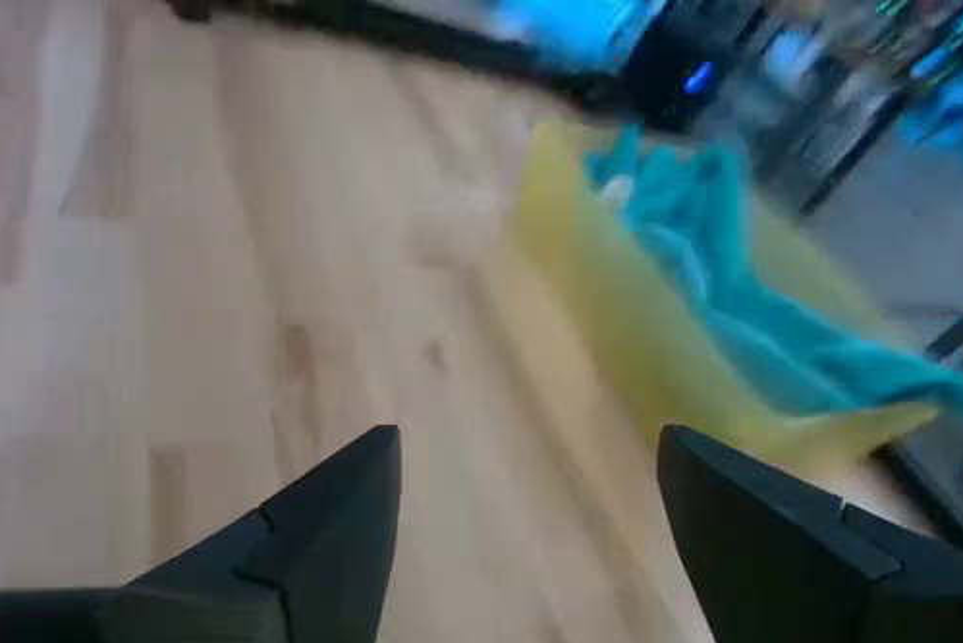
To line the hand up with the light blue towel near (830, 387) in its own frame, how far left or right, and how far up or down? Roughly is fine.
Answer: It's 6 in right and 3 in down in the gripper's frame.
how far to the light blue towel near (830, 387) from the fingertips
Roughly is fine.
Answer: My estimate: 10 in.
